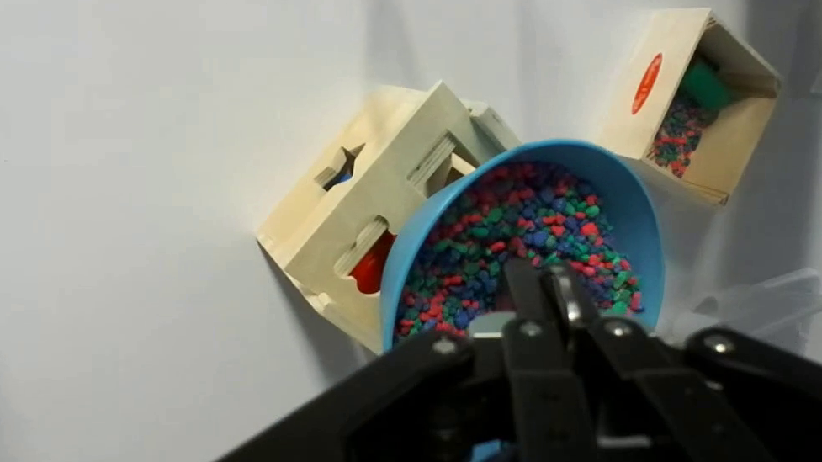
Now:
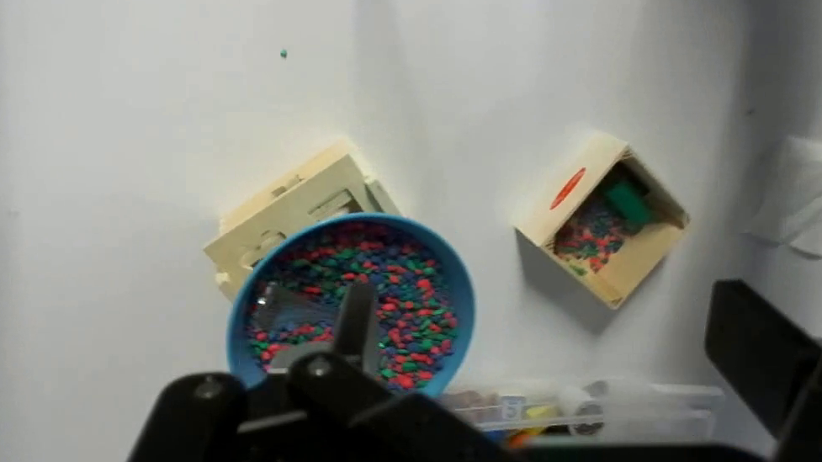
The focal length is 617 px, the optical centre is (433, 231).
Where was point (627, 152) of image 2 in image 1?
[711, 19]
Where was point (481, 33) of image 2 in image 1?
out of view
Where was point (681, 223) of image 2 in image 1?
[771, 91]
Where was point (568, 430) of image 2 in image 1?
hidden
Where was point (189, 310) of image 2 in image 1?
[244, 364]
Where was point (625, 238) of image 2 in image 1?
[701, 131]
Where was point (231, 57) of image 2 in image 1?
[216, 10]
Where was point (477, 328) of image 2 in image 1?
hidden
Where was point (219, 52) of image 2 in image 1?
[197, 7]
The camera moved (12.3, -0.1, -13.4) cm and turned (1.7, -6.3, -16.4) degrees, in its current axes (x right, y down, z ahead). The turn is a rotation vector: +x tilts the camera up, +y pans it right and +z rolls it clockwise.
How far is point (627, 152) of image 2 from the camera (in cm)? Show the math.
Same point in image 1: (711, 19)
Lens distortion: small
Without the rotation = (711, 19) rotated by (-1.7, 6.3, 16.4) degrees = (844, 128)
Disparity in x = 844 - 627 = 217 px
Pixels from centre = 844 - 433 = 411 px
Depth = (focal length × move right - pixels from centre × move ahead) / disparity = (617 × 12.3 - 411 × (-13.4)) / 217 = (7589.1 - (-5507.4)) / 217 = 13096.5 / 217 = 60.4 cm
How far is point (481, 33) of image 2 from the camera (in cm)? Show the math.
Same point in image 1: out of view, so can't triangulate
Depth ≈ 57.8 cm
